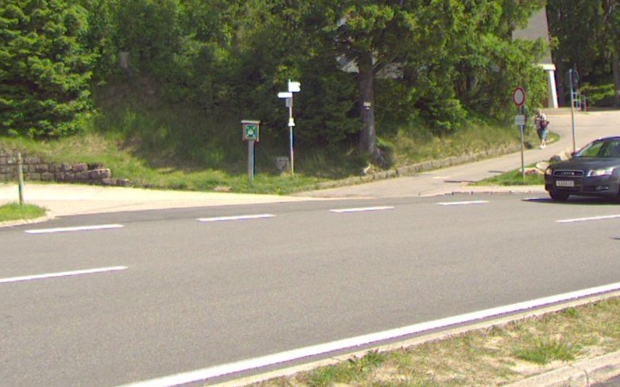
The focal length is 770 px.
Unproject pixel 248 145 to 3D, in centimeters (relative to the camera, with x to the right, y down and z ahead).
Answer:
(-231, -170, 2823)

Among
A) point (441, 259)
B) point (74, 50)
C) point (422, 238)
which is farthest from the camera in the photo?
point (74, 50)

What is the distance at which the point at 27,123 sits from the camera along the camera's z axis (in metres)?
28.2

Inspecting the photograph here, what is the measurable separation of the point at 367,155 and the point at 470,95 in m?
10.6

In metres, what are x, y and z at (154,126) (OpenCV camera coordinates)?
(-5.98, -2.48, 28.83)

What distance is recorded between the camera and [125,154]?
2763 centimetres

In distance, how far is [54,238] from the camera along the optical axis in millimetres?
9478

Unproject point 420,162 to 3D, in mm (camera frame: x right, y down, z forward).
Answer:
(3946, -1127, 28407)

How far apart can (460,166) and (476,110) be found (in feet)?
24.0

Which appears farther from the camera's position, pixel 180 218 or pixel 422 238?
pixel 180 218

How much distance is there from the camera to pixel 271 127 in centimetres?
2892

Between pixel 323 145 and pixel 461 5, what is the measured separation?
6.68 meters

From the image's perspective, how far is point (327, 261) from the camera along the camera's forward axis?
27.2 feet

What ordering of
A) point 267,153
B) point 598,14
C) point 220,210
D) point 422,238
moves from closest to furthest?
1. point 422,238
2. point 220,210
3. point 267,153
4. point 598,14

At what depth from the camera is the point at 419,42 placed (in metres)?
25.7

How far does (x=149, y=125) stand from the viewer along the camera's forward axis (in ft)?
94.4

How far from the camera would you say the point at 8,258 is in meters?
8.05

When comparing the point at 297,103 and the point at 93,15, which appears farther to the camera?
the point at 93,15

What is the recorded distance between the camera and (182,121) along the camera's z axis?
29031mm

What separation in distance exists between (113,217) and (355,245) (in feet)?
14.2

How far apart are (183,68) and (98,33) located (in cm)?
460

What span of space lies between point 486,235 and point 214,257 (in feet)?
13.1

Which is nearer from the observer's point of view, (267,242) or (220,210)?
(267,242)
